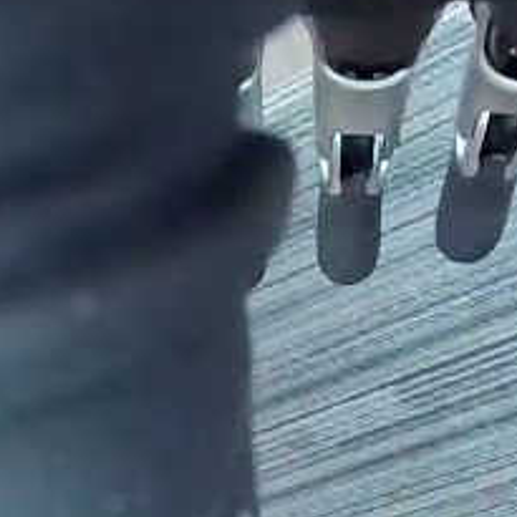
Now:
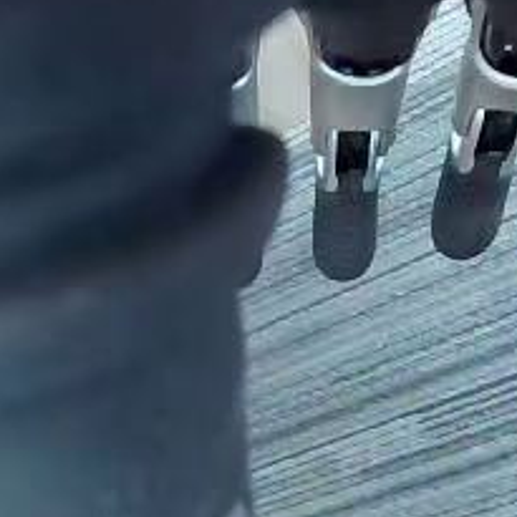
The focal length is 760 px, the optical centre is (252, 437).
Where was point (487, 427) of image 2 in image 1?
[466, 397]
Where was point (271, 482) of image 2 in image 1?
hidden
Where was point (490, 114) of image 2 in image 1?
on the gripper
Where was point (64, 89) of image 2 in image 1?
on the gripper
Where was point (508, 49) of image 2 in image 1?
on the gripper
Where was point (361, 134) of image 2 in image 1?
on the gripper
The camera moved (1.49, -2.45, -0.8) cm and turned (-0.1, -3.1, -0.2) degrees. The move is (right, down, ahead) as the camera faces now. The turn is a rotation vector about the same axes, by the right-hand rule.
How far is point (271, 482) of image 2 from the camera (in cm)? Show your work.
Same point in image 1: hidden, so can't triangulate
Depth ~ 65.5 cm
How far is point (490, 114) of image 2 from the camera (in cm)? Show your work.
Same point in image 1: it moves with the camera, so can't triangulate
Depth ~ 14.1 cm
